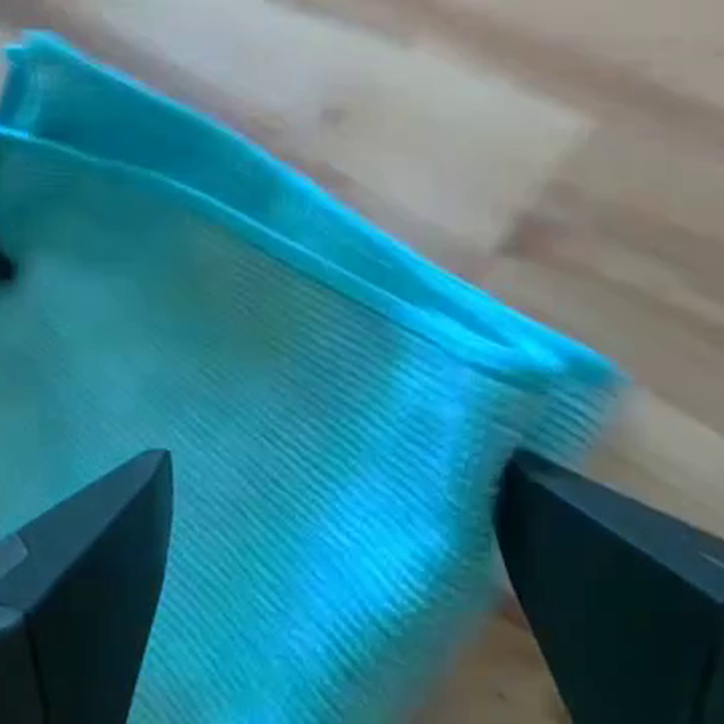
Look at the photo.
With 1 inch more along my pointing direction, would I still be short of the light blue towel at [220, 328]?
Yes.

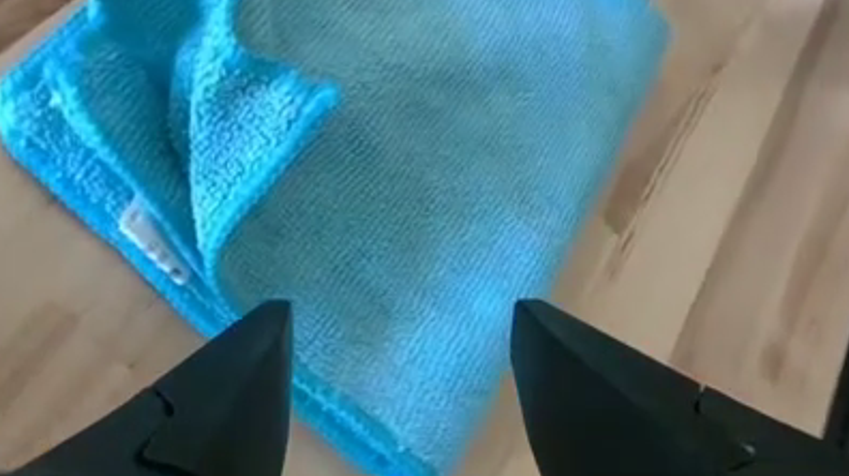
With 0.7 inches more along my pointing direction, would I still be short of the towel at [324, 103]?
Yes.

